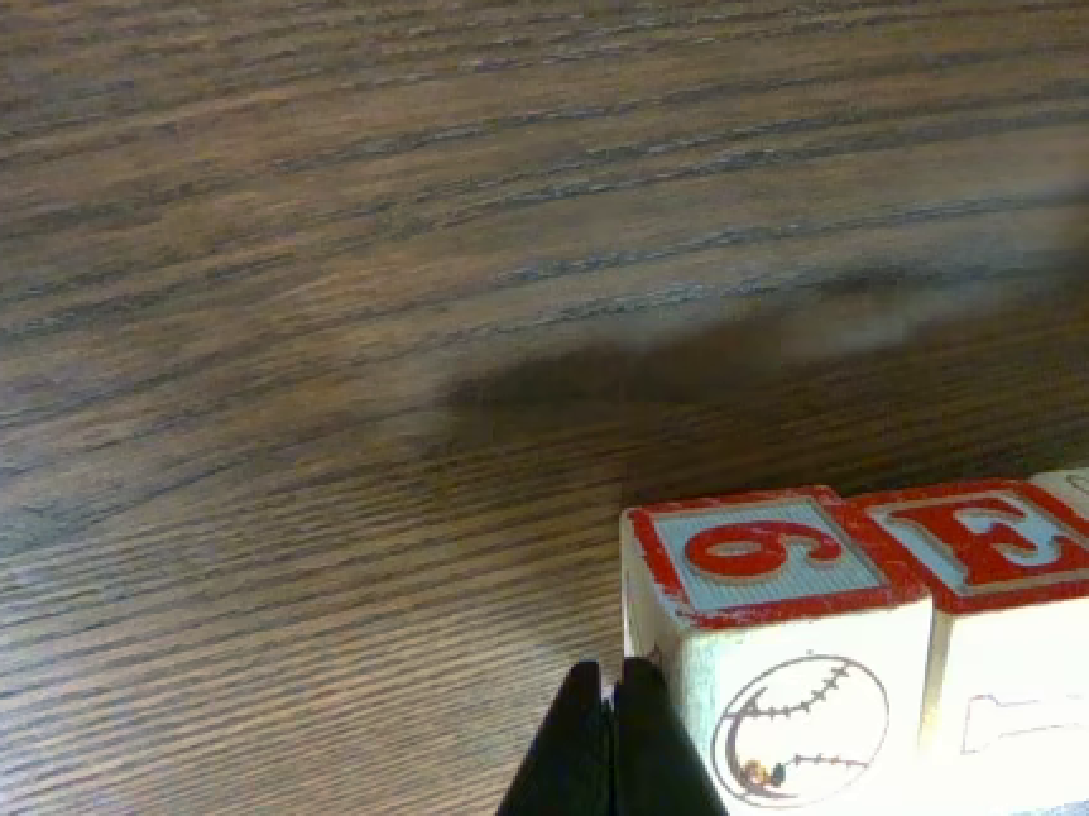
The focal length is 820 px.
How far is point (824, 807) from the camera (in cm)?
9.3
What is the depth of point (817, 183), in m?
0.105
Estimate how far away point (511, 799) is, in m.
0.065
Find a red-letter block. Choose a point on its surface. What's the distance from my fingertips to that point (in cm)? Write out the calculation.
Where the fingertips would meet: at (612, 704), depth: about 9.5 cm
Red-letter block: at (1054, 597), depth: about 9.0 cm
Forward = object depth - fingertip depth = 9.0 - 9.5 = -0.5 cm
Right of the fingertips: about 4.9 cm
Down from the fingertips: about -1.3 cm
Straight-line distance = sqrt(forward^2 + right^2 + down^2) = sqrt((-0.5)^2 + 4.9^2 + (-1.3)^2) = 5.1 cm
